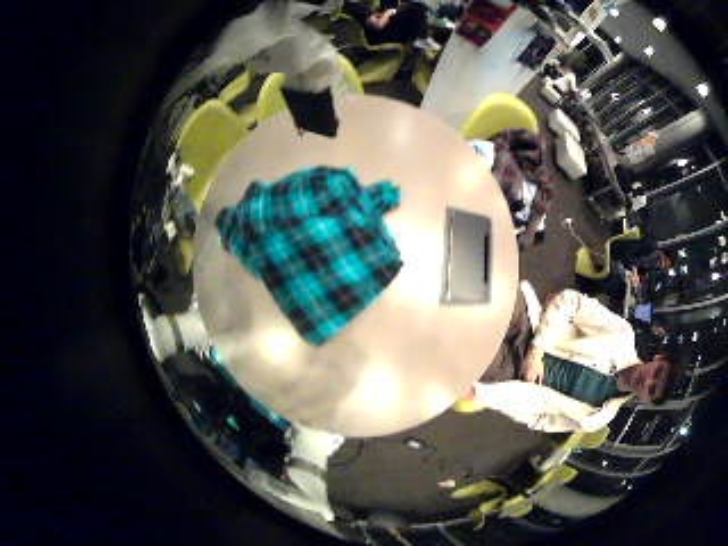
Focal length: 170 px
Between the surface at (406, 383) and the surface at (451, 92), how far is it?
148.2 centimeters
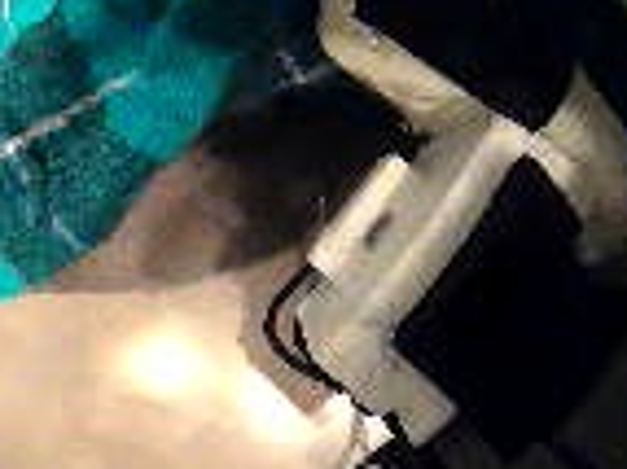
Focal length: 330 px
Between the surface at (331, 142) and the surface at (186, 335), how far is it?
7.9 centimeters
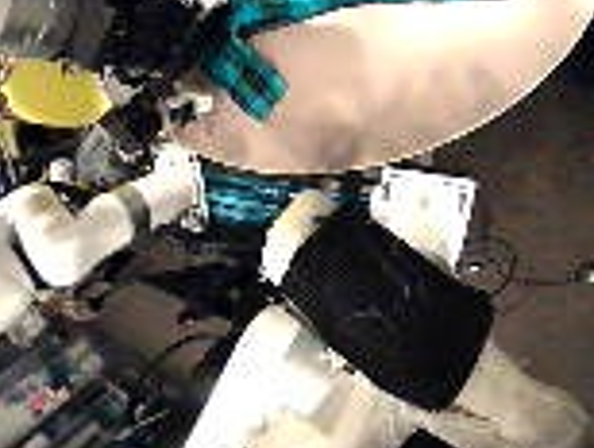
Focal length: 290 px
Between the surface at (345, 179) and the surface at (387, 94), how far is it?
16.0 centimeters
